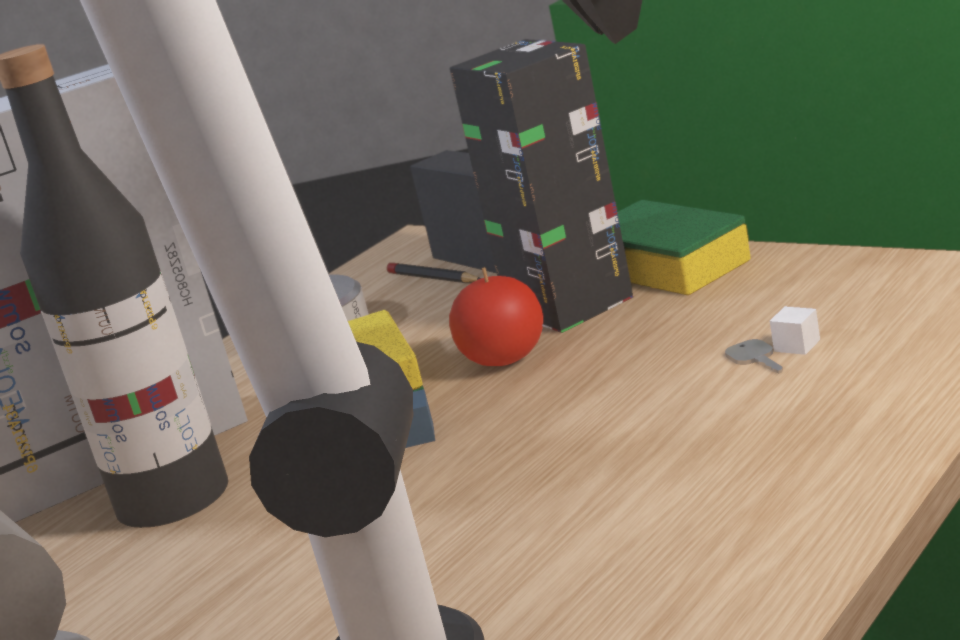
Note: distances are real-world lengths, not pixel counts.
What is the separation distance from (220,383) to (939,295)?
49.8 cm

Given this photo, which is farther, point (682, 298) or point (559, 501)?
point (682, 298)

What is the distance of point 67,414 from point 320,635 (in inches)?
11.66

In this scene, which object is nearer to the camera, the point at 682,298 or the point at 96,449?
the point at 96,449

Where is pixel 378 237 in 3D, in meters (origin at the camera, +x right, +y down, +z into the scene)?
(-0.256, -0.208, 3.619)

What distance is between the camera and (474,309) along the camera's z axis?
3.249 feet

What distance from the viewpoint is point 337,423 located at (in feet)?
1.93

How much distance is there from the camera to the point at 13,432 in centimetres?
94.5

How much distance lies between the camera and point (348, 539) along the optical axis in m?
0.62

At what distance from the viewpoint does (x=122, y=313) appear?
86.1cm

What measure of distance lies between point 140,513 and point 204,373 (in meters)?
0.13

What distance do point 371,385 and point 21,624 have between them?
0.695 feet

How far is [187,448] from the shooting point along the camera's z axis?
0.91 metres

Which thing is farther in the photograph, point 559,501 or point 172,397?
point 172,397

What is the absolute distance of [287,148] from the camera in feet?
13.79

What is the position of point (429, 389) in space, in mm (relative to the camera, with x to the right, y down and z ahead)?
(-36, 49, 1011)

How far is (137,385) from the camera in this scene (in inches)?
34.52
